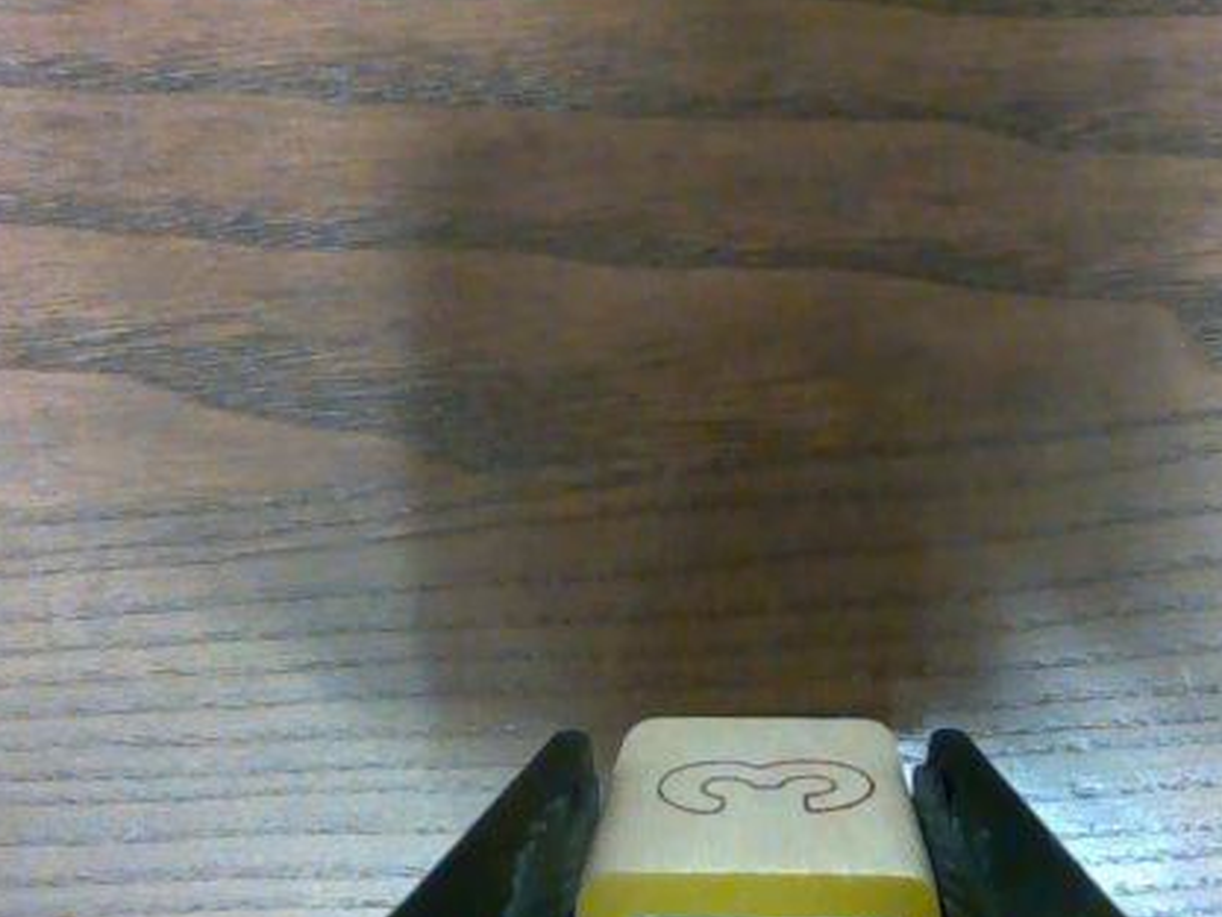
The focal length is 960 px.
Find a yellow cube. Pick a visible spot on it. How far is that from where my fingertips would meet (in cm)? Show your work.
Where the fingertips would meet: pixel (731, 791), depth ≈ 9.5 cm
Yellow cube: pixel (756, 877), depth ≈ 7.2 cm
Forward = object depth − fingertip depth = 7.2 − 9.5 = -2.3 cm
Right of the fingertips ≈ 0.2 cm
Down from the fingertips ≈ -0.2 cm
Distance = √(forward² + right² + down²) = √((-2.3)² + 0.2² + (-0.2)²) = 2.3 cm
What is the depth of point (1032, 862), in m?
0.07
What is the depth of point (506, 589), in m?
0.10
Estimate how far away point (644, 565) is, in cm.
10.2
